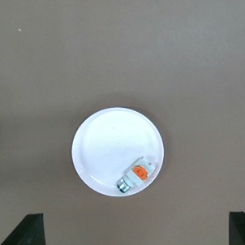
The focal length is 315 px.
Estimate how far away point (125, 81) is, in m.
0.635
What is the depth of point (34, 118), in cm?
63.6
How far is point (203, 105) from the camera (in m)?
0.647
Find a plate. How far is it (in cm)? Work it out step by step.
Pixel: (117, 144)
Opposite edges: (71, 152), (164, 152)
Size in the image = 164 - 71 = 93 px
Physical size ≈ 18.6 cm
Distance from the camera = focal length × physical size / size in the image = 315 × 18.6 / 93 = 63.0 cm
